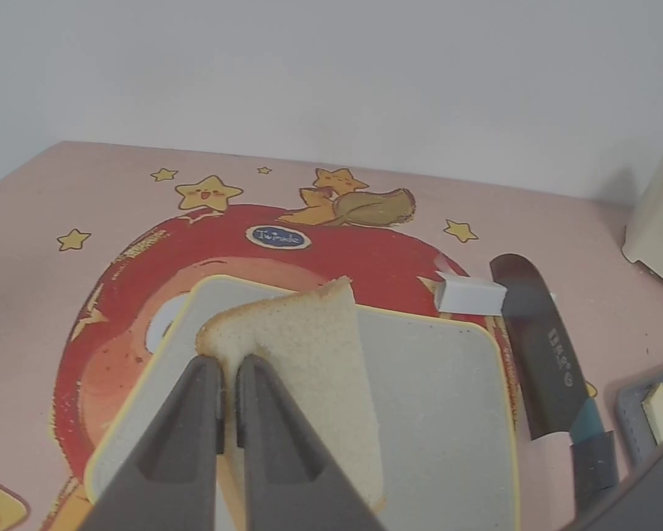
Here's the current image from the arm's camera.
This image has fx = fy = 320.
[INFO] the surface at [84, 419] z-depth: 0.165 m
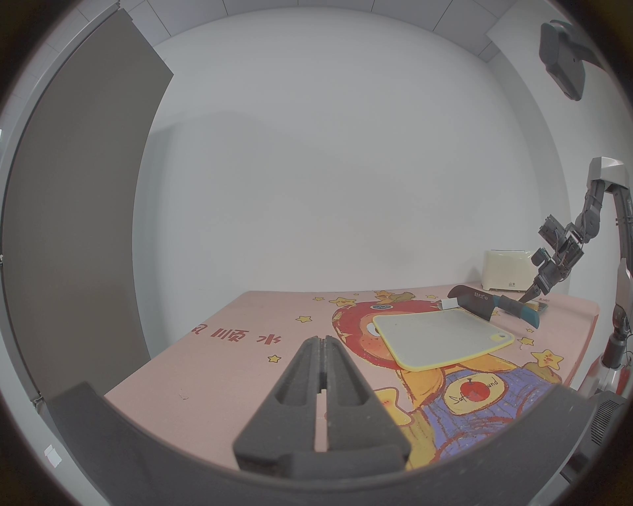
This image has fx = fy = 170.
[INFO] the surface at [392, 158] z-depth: 0.617 m
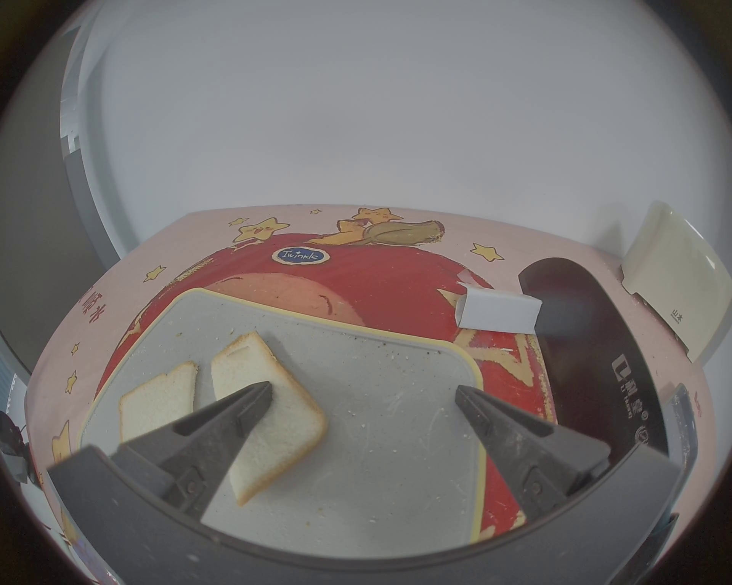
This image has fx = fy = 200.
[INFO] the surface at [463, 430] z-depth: 0.079 m
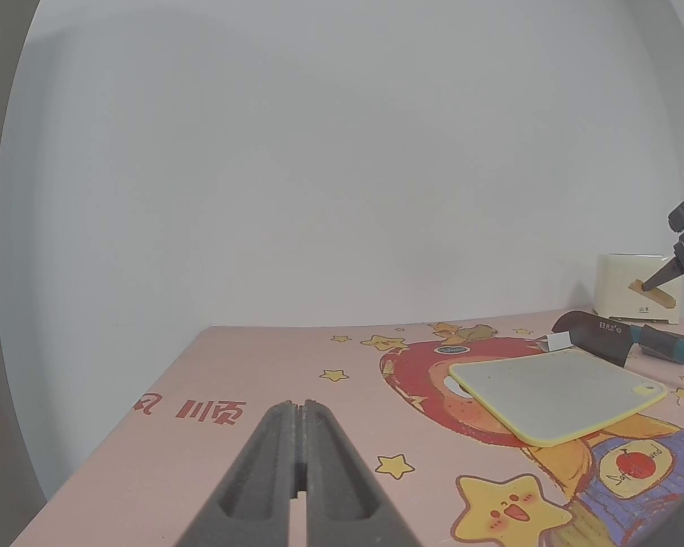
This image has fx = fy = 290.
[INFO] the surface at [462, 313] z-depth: 0.694 m
